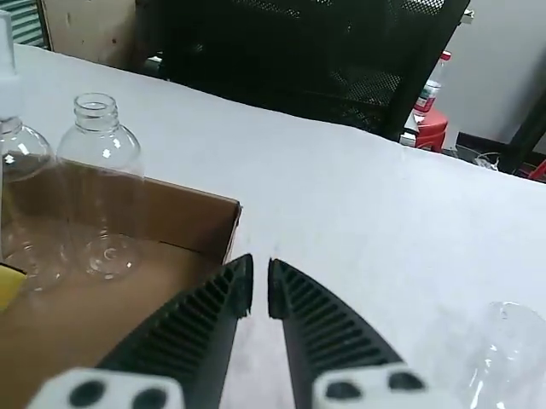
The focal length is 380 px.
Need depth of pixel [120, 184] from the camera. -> 204 mm from the camera.
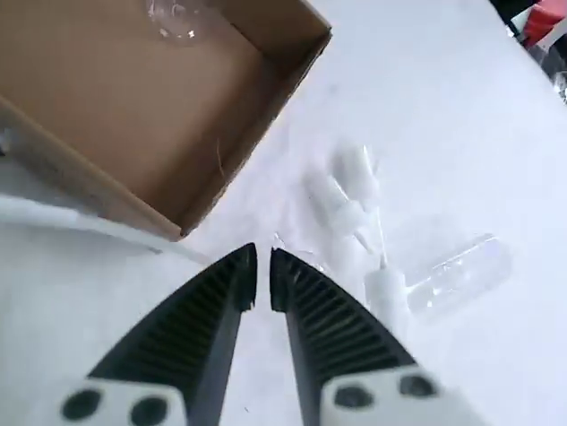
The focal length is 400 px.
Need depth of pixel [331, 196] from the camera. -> 274 mm from the camera.
